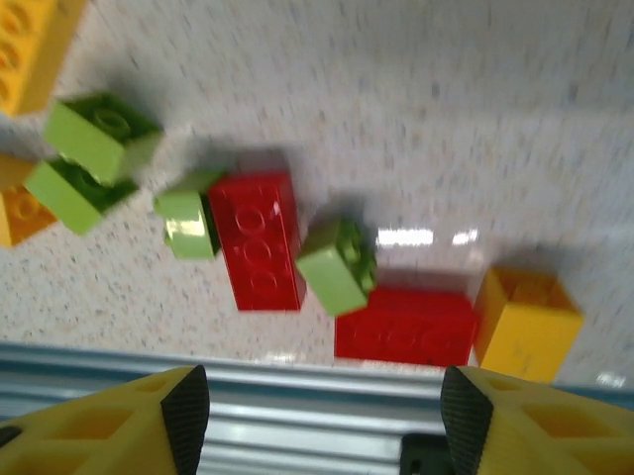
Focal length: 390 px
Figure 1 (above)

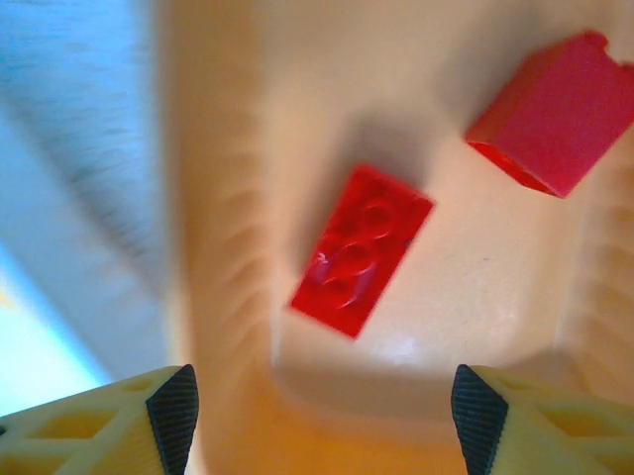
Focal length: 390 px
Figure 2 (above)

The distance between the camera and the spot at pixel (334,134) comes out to 157mm.
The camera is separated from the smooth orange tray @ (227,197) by 141mm.
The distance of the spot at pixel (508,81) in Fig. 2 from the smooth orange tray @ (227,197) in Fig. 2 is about 113mm.
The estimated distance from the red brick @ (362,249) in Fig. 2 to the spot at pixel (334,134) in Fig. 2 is 49mm.
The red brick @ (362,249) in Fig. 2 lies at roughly 147mm from the camera.
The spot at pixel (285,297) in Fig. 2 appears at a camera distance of 180mm.
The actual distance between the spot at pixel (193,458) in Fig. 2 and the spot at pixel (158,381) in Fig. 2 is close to 68mm.
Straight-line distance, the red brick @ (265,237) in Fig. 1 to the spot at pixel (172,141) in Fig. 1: 64mm.
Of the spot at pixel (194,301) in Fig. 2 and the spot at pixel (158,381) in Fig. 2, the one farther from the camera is the spot at pixel (194,301) in Fig. 2.
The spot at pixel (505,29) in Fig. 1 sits 139mm from the camera.
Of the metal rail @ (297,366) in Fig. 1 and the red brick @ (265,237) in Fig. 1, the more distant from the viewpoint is the metal rail.
